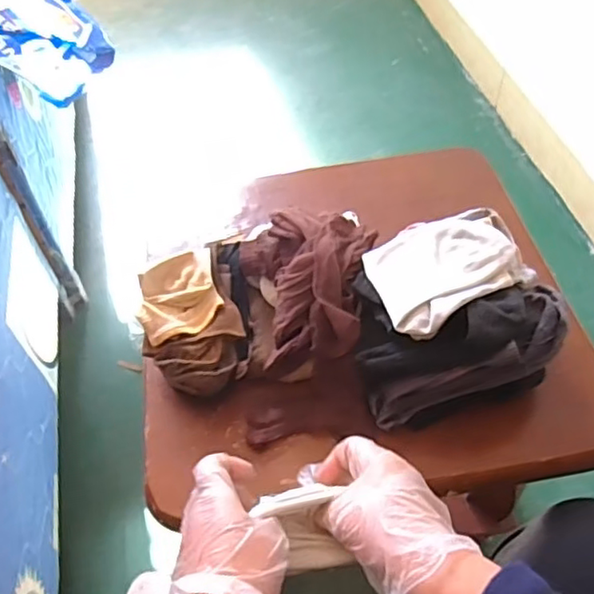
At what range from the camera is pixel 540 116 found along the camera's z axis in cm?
138.6

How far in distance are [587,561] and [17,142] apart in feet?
3.213

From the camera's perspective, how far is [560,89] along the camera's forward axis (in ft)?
4.338

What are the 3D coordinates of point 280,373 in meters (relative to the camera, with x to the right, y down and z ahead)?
(-0.017, 0.077, 0.628)

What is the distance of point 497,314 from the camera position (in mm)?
537

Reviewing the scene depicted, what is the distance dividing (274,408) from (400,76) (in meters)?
1.323

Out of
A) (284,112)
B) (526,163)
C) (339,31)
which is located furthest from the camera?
(339,31)

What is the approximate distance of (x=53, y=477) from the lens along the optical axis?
898 millimetres

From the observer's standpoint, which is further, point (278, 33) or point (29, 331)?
point (278, 33)

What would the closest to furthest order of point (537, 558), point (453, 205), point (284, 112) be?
1. point (537, 558)
2. point (453, 205)
3. point (284, 112)

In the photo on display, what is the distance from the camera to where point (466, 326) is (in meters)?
0.537

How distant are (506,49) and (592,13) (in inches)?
10.96

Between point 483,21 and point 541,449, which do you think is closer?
point 541,449

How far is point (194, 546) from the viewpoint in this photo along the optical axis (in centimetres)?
42.4

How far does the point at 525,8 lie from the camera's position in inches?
54.73

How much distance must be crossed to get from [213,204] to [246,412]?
90.9 centimetres

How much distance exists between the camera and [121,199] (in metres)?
1.418

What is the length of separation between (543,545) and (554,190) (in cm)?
103.2

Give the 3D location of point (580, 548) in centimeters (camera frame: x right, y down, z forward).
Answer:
(23.5, 20.9, 51.5)

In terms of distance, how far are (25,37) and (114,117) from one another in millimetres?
547

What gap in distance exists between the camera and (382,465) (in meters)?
0.463

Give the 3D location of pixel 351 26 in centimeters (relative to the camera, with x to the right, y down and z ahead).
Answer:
(16.7, -82.5, 189.2)

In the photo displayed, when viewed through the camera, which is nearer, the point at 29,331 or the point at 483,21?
the point at 29,331
